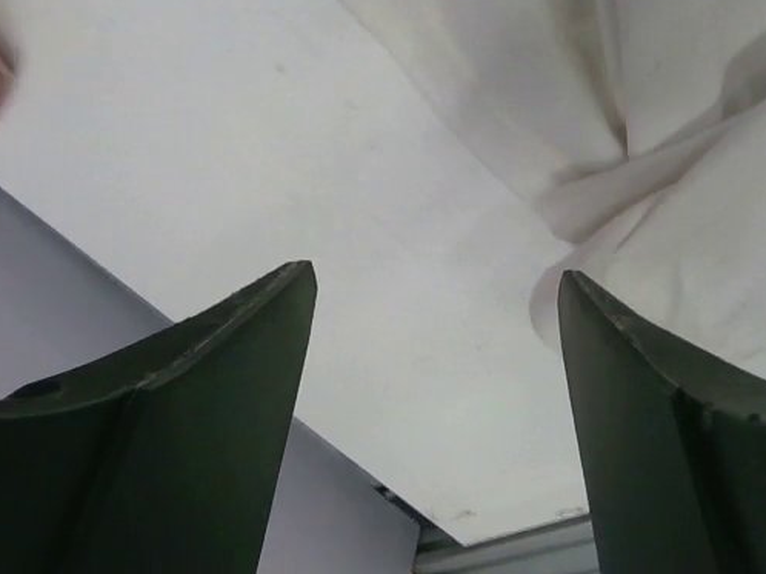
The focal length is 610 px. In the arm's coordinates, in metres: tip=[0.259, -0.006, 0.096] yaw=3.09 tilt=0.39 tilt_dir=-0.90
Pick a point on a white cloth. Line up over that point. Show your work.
White cloth: at (703, 143)
Going straight down, the gripper lands at: (504, 131)
Offset right in the picture ≈ 0.067 m
Offset up in the picture ≈ 0.004 m
Picture right, in the arm's axes = (cos(yaw), sin(yaw)) = (cos(3.09), sin(3.09)) = (-0.999, 0.052)
Picture up, in the arm's axes = (-sin(yaw), cos(yaw)) = (-0.052, -0.999)
Move = offset right × picture right + offset up × picture up = 0.067 × (-0.999, 0.052) + 0.004 × (-0.052, -0.999) = (-0.067, -0.001) m
Goal = tip + move = (0.259, -0.006) + (-0.067, -0.001) = (0.192, -0.007) m
Length of the move = √((-0.067)² + (-0.001)²) = 0.067 m
Lined up before the move (within 0.02 m)? 0.067 ≥ 0.02, so no
